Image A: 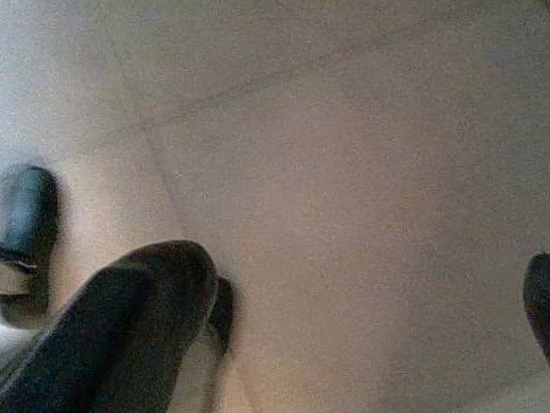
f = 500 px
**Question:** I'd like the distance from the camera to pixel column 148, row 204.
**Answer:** 63.2 centimeters from the camera.

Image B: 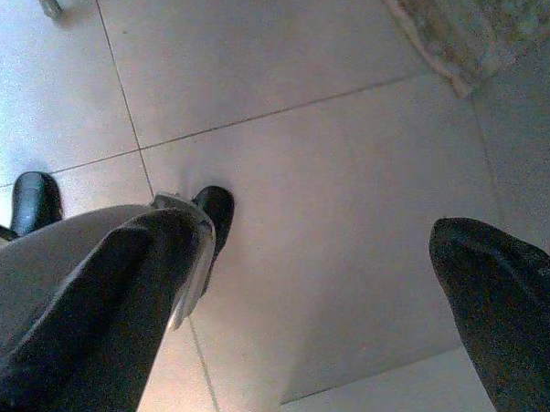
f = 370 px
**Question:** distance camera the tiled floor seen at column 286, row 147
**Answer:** Around 61.4 centimeters.

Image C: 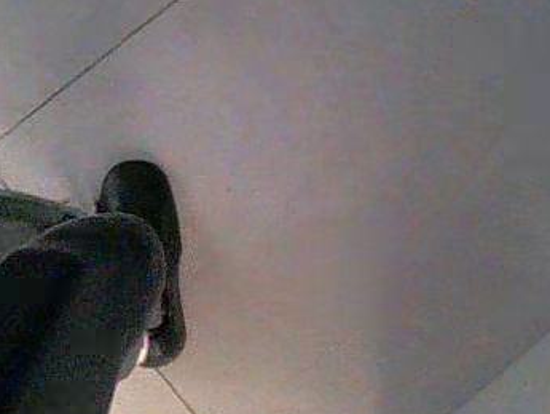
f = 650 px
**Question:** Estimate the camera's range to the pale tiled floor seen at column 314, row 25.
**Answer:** About 61.1 centimeters.

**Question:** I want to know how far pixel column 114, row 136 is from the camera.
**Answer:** Depth: 61.2 centimeters.

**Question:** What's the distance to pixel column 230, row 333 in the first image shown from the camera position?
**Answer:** Approximately 63.2 centimeters.

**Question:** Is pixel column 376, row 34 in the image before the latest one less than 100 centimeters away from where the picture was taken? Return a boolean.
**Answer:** True

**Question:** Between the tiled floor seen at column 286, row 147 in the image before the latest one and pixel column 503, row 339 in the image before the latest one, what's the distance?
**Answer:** They're about 55.7 centimeters apart.

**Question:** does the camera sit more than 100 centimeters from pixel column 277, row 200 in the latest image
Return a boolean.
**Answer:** False

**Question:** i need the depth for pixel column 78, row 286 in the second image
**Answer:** Approximately 6.5 centimeters.

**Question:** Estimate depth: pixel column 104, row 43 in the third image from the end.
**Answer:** It's about 64.0 centimeters away.

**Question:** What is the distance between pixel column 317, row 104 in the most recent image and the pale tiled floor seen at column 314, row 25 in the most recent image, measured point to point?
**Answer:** Looks like 7.6 centimeters.

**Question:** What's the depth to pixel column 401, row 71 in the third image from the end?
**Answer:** It's about 62.9 centimeters away.

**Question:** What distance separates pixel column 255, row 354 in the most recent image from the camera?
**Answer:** 63.2 centimeters, roughly.

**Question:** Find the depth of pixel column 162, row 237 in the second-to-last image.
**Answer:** I'd estimate 8.2 centimeters.

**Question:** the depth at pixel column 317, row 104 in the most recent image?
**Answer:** I'd say 61.7 centimeters.

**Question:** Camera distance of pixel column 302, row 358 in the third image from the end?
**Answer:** 62.8 centimeters from the camera.

